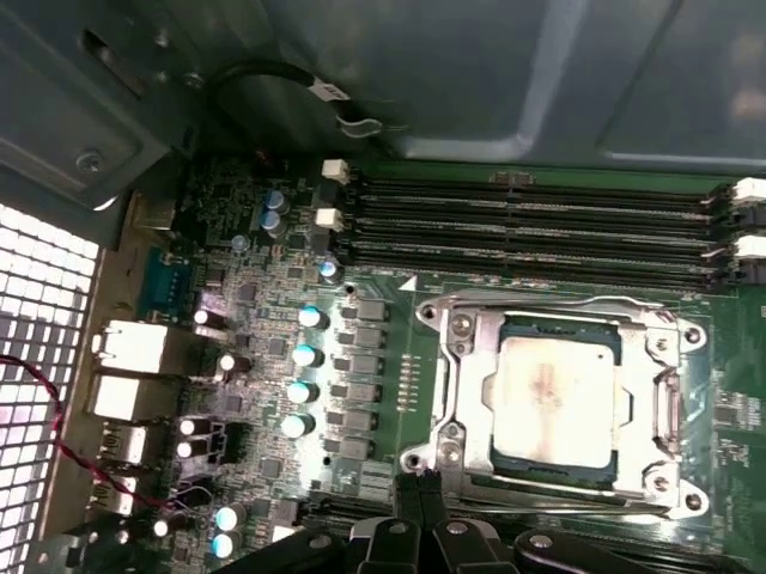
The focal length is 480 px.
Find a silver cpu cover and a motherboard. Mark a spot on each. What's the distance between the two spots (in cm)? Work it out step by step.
Silver cpu cover: at (539, 400), depth ≈ 16.4 cm
Motherboard: at (323, 367), depth ≈ 18.5 cm
Gap in the image plane ≈ 7.8 cm
Depth gap = 18.5 − 16.4 = 2.1 cm
Total distance = √(gap in the image plane² + depth gap²) = √(7.8² + 2.1²) = 8.1 cm
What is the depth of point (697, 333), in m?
0.168
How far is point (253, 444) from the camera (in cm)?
18.3
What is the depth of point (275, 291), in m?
0.195
